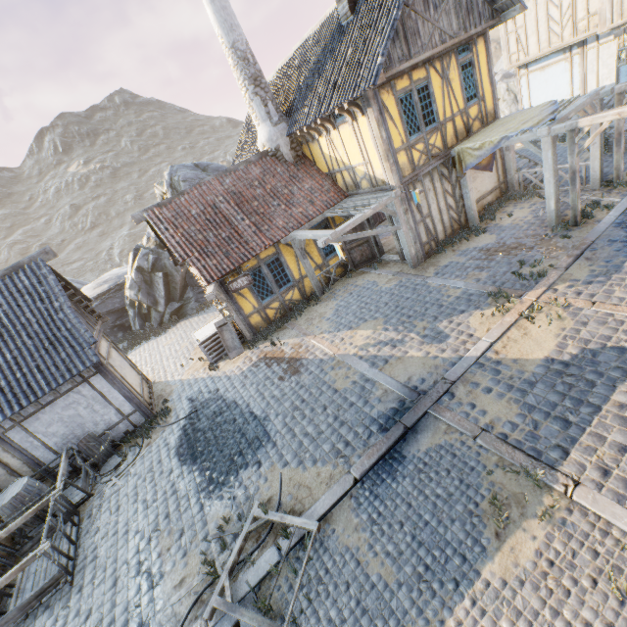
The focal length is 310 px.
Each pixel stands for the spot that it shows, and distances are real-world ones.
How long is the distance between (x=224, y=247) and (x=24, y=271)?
5.88m

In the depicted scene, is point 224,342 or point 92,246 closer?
point 224,342

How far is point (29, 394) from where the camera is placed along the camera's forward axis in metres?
8.30

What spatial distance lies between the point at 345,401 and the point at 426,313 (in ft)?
12.0

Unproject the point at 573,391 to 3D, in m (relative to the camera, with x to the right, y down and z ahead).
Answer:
(4.61, 1.38, 5.55)

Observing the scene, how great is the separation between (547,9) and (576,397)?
1797 cm

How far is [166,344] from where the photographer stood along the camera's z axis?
53.7 feet

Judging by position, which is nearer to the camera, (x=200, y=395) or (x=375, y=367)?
(x=375, y=367)

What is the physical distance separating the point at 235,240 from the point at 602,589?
11.5 m

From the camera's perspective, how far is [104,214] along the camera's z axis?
60719mm

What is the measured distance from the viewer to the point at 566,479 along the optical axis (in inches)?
180

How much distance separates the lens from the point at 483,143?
394 inches

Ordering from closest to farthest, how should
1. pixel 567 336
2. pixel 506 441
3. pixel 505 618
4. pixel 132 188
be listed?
1. pixel 505 618
2. pixel 506 441
3. pixel 567 336
4. pixel 132 188

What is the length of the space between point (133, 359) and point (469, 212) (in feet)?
57.0

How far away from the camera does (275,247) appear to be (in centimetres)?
1198

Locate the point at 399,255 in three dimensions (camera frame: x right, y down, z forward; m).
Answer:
(3.35, -2.28, 12.27)

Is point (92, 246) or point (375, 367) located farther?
point (92, 246)

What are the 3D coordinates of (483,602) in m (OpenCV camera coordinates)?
(2.13, 3.64, 3.94)

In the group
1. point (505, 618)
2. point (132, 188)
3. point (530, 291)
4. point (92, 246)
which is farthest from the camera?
point (132, 188)

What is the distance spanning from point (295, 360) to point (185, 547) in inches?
210

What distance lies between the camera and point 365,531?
5.17 meters

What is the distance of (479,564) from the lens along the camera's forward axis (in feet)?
13.9

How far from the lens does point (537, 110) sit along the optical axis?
399 inches
